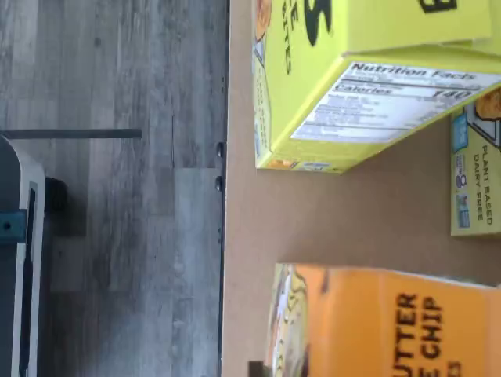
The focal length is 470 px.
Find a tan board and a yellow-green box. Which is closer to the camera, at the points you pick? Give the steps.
Tan board: at (329, 220), depth: about 25.9 cm
Yellow-green box: at (353, 79), depth: about 12.6 cm
Comparison: 12.6 < 25.9
Closer: yellow-green box
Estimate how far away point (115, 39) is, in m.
1.002
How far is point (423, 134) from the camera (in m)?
0.268
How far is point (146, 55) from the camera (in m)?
0.999
